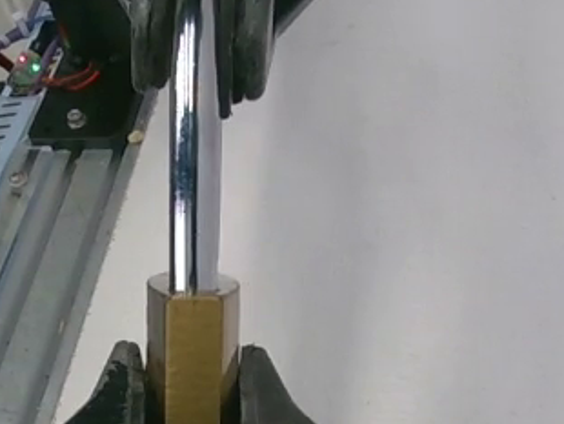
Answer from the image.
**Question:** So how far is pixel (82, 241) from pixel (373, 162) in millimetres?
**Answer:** Estimated: 174 mm.

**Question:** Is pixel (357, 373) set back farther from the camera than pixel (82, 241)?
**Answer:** no

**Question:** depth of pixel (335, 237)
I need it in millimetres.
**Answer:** 385 mm from the camera.

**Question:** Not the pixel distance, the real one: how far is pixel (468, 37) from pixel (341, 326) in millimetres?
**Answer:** I get 231 mm.

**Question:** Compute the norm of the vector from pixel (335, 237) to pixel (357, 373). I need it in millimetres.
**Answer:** It comes to 83 mm.

